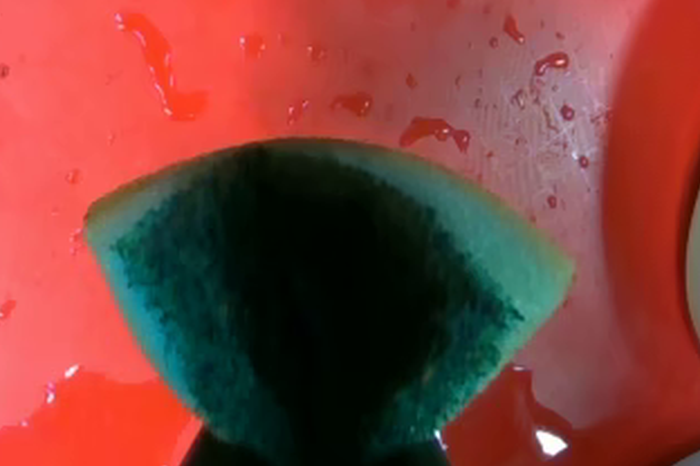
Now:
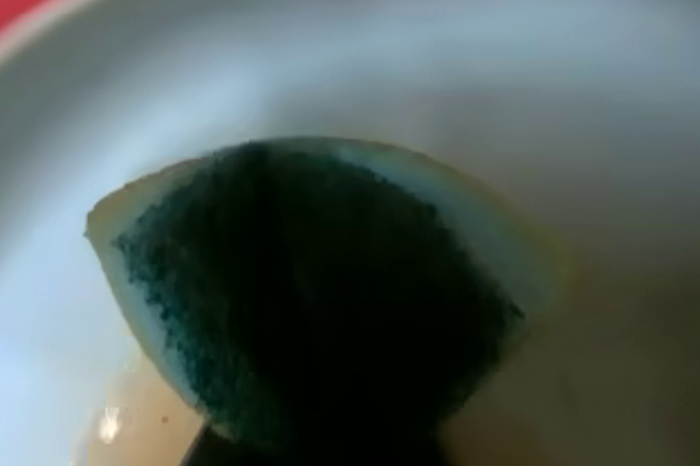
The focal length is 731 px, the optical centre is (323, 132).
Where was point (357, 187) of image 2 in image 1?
moved
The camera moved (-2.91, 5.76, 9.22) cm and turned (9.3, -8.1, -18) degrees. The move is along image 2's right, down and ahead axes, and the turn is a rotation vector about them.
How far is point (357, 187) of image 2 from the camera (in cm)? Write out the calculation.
Match in image 1: it moved, so can't triangulate
Depth ≈ 8.2 cm
